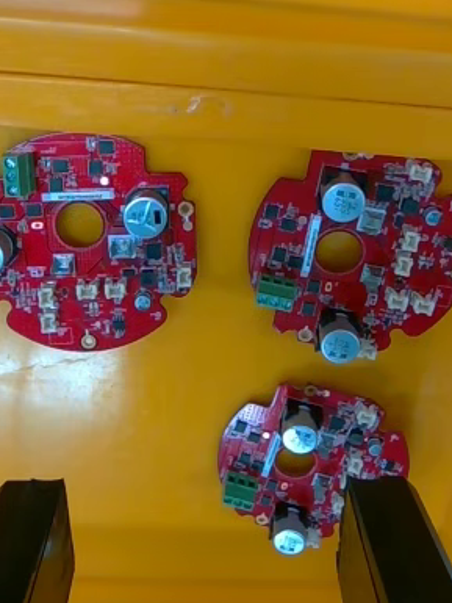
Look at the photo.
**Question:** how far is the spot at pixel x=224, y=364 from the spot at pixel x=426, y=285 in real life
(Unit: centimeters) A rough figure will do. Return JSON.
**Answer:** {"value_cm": 10}

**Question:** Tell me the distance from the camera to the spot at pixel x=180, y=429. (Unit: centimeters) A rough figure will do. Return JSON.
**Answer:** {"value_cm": 31}

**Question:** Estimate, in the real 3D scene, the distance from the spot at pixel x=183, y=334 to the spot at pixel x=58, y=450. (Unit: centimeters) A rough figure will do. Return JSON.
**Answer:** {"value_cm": 9}

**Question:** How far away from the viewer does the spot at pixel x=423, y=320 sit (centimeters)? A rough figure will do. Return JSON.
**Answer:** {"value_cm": 27}

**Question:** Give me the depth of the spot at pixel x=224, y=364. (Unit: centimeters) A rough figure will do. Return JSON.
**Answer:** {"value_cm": 29}

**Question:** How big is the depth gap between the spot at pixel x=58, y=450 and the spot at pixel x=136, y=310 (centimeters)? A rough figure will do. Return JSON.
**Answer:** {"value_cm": 6}

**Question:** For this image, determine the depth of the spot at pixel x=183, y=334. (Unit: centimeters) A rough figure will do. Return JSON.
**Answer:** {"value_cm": 28}

